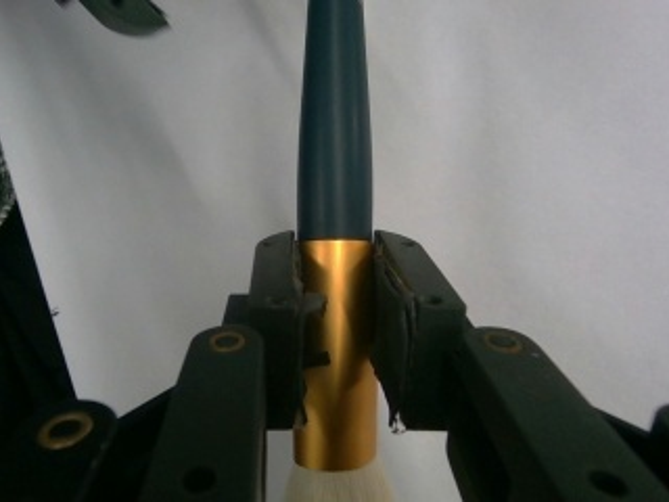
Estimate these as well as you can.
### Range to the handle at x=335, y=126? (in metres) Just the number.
0.094

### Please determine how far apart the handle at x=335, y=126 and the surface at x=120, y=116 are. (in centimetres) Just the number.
14.3

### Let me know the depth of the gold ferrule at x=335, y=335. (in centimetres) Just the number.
9.1

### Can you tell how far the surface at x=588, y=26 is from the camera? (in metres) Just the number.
0.186

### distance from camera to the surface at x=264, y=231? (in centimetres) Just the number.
17.9

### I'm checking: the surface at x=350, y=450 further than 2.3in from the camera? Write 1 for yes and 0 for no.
1

